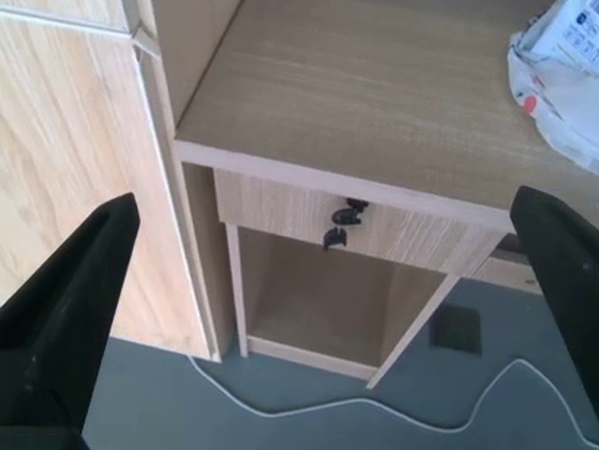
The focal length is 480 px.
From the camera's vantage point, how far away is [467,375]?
1041 mm

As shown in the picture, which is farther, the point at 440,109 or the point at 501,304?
the point at 501,304

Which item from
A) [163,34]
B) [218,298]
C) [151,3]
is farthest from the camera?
[218,298]

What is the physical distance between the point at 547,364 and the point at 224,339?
71.0 centimetres

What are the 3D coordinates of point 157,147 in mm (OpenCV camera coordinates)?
(-126, -69, 427)

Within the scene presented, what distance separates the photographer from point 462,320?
1.104 m

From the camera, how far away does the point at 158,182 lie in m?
0.470

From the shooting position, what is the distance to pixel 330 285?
0.984 metres

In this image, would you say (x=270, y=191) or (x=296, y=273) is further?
(x=296, y=273)

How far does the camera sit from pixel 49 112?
41.4 cm

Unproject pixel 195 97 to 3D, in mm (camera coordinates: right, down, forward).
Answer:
(-97, -120, 453)

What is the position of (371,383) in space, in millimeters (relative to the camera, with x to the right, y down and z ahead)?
(148, 322, 970)

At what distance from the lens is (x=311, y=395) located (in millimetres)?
987

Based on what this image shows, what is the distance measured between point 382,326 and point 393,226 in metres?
0.507

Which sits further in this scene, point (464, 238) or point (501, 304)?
point (501, 304)

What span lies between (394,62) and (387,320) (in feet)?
1.849

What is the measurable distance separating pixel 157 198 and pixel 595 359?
448 mm

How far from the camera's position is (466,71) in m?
0.506

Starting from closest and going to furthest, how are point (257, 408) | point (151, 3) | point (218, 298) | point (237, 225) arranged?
point (151, 3)
point (237, 225)
point (218, 298)
point (257, 408)

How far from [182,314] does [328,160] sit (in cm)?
43.6

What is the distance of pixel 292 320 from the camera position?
934mm

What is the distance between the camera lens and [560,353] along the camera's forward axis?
1092 mm

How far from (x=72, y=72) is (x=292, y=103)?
0.635 ft
